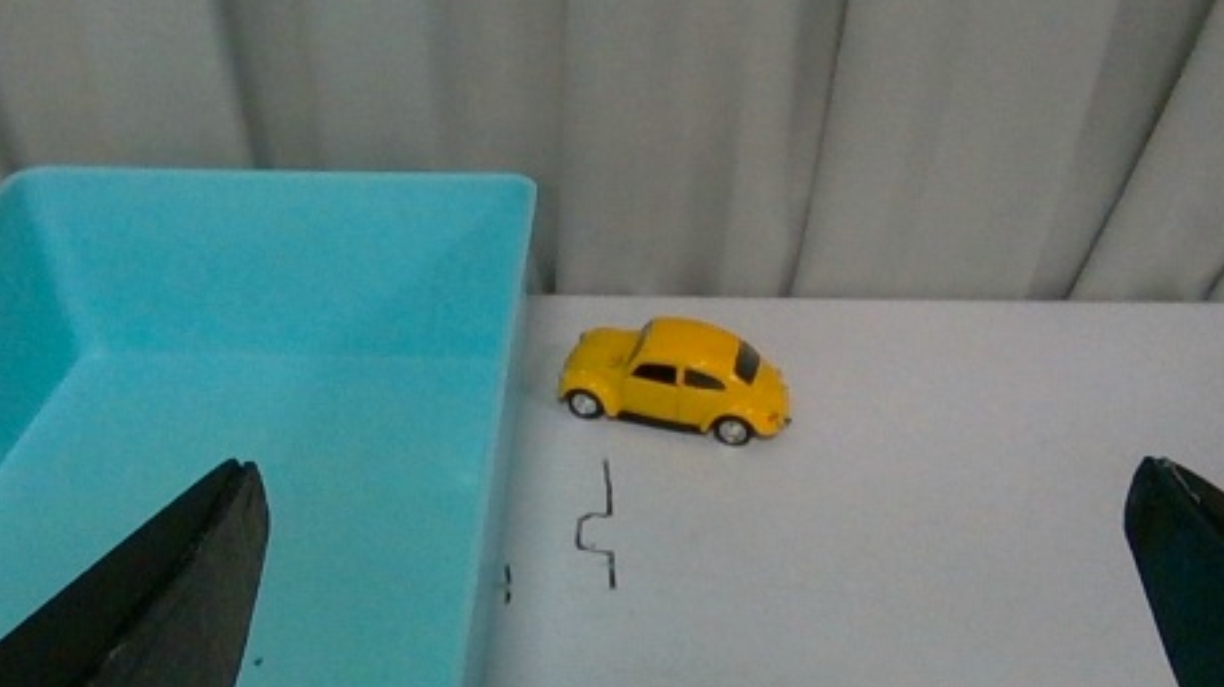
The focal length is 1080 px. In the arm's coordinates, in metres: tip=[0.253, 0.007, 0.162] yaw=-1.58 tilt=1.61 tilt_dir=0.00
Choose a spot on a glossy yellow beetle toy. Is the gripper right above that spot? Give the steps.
Glossy yellow beetle toy: pixel (683, 374)
Where the gripper would land: below the image
Offset right in the image: about 0.038 m
Offset up in the image: about 0.312 m
Image right, in the arm's axes = (cos(yaw), sin(yaw)) = (cos(-1.58), sin(-1.58)) = (-0.009, -1.000)
Image up, in the arm's axes = (-sin(yaw), cos(yaw)) = (1.000, -0.009)
Move = offset right * image right + offset up * image up = 0.038 * (-0.009, -1.000) + 0.312 * (1.000, -0.009) = (0.312, -0.041) m
Target = tip + move = (0.253, 0.007) + (0.312, -0.041) = (0.565, -0.034) m
Distance to move = sqrt(0.312^2 + (-0.041)^2) = 0.315 m
Lined up (within 0.02 m)? 0.315 >= 0.02, so no
